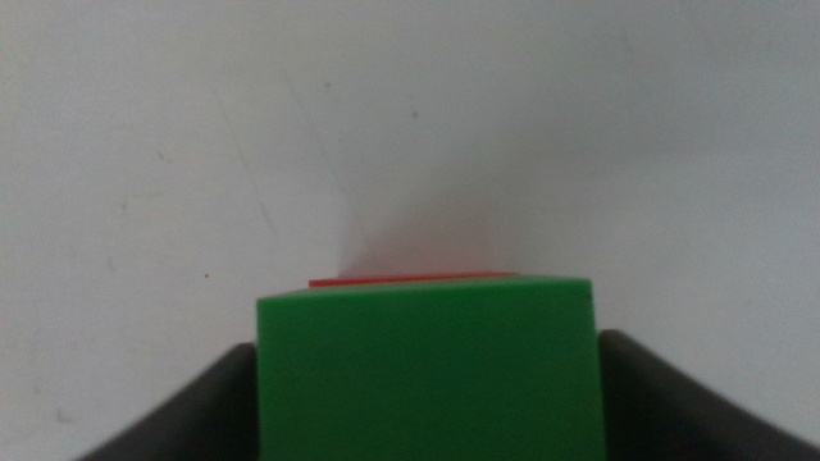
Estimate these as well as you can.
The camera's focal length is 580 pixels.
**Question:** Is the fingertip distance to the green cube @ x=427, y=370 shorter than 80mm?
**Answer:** Yes

